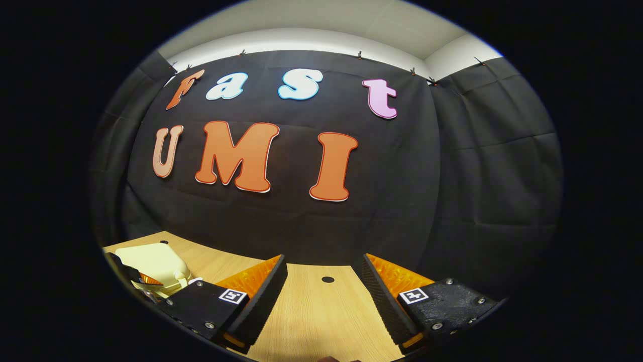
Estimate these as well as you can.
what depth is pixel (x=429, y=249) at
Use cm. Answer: approx. 62.9 centimetres
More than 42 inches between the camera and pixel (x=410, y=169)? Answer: no
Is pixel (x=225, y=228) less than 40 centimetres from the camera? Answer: no
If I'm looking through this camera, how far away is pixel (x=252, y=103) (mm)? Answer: approx. 573 millimetres
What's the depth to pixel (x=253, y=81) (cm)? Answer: approx. 57.8 centimetres
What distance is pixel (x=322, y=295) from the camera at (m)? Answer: approx. 0.455 metres
